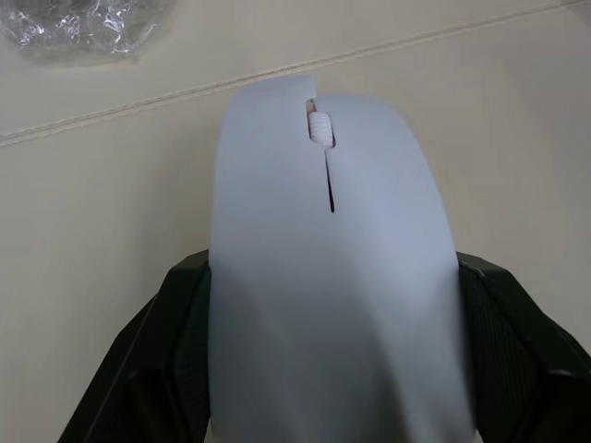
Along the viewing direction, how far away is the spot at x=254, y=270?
Approximately 8 cm
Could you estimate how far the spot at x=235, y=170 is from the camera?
Approximately 9 cm
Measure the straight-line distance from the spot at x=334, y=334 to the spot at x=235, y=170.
Approximately 5 cm
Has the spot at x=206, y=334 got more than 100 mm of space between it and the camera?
No
